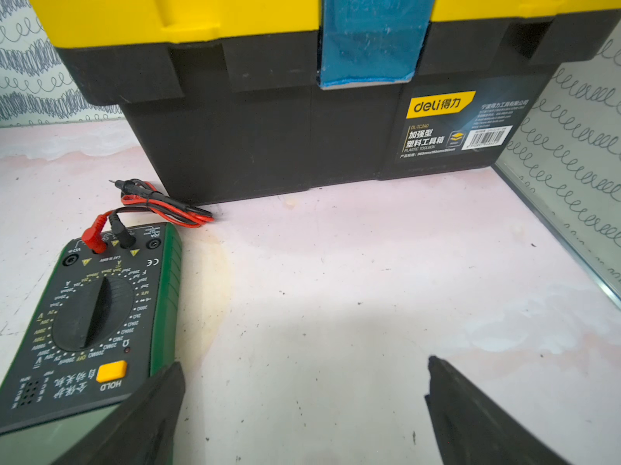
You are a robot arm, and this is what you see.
### Work out how far pixel 352,92 is from the camera's viewpoint.
~18.5 centimetres

### Work out how far pixel 310,133 is from the camera's viewpoint.
~20.6 centimetres

### Work out how far pixel 289,325 is from the camera's viewpoint.
~17.7 centimetres

### Work out how far pixel 408,382 is from the camera's viewpoint.
~15.8 centimetres

